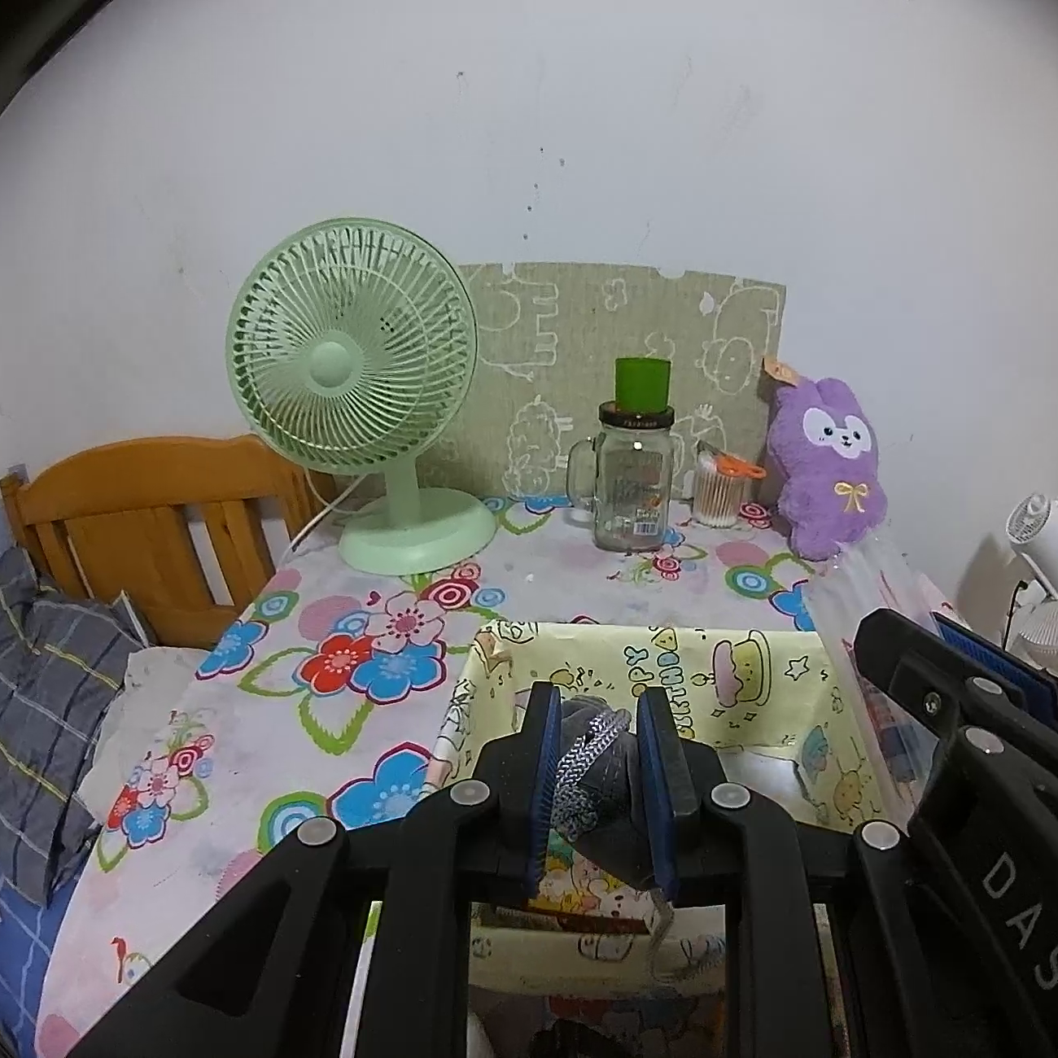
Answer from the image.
> Keeping the green desk fan visible while masking the purple plush rabbit, from which side of the image should a card slide in: right or left? Answer in JSON.
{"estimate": "right"}
> If the arm slides the green cap seen at x=640, y=376 to the left in the image, does that move it toward or away from the purple plush rabbit? Answer in JSON.
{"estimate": "away from"}
> If the green cap seen at x=640, y=376 were pushed straight away from the green desk fan, which way would it move from the camera's view, left or right? Answer in JSON.
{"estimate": "right"}
> If two balls were rolled at equal speed straight from the camera, one to the green desk fan and one to the purple plush rabbit, which object would be hit later, the green desk fan or the purple plush rabbit? Answer in JSON.
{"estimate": "the purple plush rabbit"}
> Someone says the green desk fan is nearer to the camera than the purple plush rabbit. Are they right? Answer in JSON.
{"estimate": "yes"}
> If a printed copy of the photo were rotated by 180 degrees twice, where would the yellow cartoon-print fabric bin seen at x=753, y=688 be, left or right? Answer in JSON.
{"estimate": "right"}
